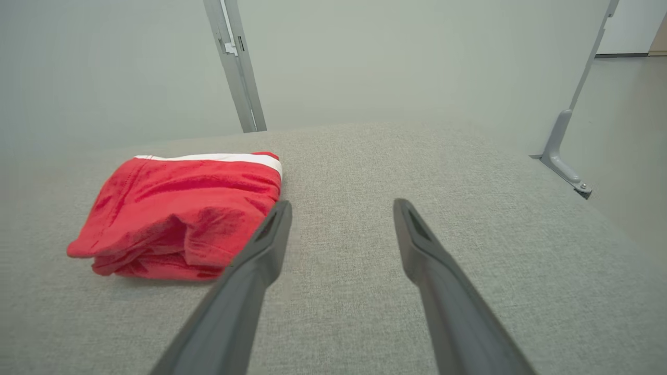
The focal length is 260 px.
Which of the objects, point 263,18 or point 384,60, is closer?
point 263,18

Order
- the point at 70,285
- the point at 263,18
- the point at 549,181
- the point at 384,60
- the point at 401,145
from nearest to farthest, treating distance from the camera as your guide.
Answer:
1. the point at 70,285
2. the point at 549,181
3. the point at 401,145
4. the point at 263,18
5. the point at 384,60

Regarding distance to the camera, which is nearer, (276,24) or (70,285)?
(70,285)

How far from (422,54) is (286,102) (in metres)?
0.406

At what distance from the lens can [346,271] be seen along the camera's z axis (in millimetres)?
211

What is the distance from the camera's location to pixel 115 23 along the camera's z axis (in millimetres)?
615

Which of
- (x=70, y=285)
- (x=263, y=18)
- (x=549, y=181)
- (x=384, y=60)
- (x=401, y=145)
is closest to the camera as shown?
(x=70, y=285)

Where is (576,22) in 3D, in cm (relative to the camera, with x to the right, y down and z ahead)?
(66.5, -44.8, 64.4)

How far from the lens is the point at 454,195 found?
277mm

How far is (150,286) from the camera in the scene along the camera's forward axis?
210mm

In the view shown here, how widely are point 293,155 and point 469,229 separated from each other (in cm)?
24.2

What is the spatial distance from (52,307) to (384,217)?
0.984 ft

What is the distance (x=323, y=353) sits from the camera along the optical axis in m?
0.169

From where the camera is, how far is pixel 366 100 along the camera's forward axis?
30.04 inches

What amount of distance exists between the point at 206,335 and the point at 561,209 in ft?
1.089

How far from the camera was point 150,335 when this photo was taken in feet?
0.596

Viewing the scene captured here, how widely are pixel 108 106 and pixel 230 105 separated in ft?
1.193

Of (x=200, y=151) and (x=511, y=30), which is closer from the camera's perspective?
(x=200, y=151)

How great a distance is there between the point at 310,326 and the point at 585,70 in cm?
104.3

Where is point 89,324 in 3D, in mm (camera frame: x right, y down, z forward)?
(-188, 106, 189)

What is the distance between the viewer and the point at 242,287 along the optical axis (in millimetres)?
69

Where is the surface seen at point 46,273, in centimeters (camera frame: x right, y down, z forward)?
(-26.9, 8.1, 22.7)

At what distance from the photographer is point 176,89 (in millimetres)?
716
